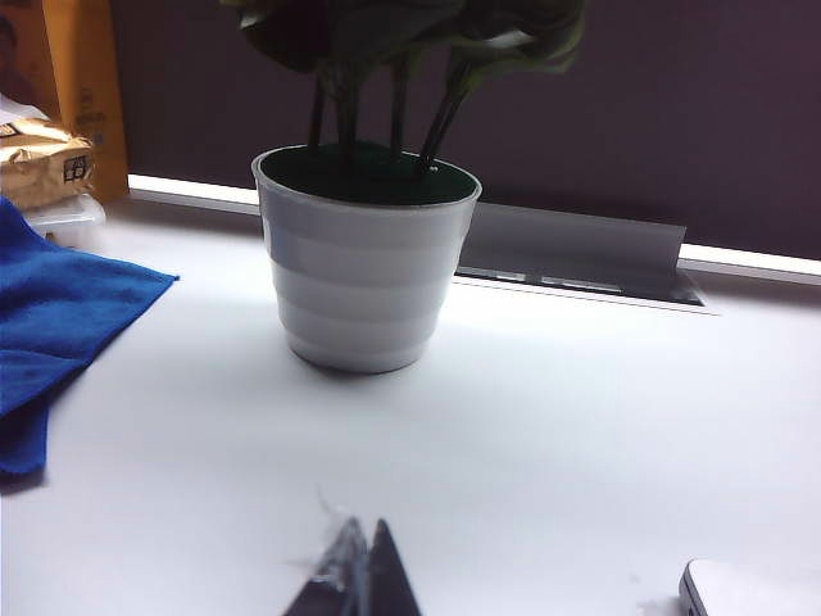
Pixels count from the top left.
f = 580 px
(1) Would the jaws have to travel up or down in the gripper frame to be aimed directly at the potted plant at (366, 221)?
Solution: down
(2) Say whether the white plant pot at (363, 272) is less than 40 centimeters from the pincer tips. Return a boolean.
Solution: true
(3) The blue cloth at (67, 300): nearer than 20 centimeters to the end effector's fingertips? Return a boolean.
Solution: false
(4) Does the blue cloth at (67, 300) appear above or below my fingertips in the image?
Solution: above
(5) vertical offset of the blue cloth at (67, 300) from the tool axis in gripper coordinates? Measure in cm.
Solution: down by 13.4 centimeters
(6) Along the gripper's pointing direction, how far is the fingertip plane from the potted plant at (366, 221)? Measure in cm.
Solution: around 26.3 centimeters
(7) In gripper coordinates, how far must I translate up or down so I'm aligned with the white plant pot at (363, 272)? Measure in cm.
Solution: down by 7.8 centimeters
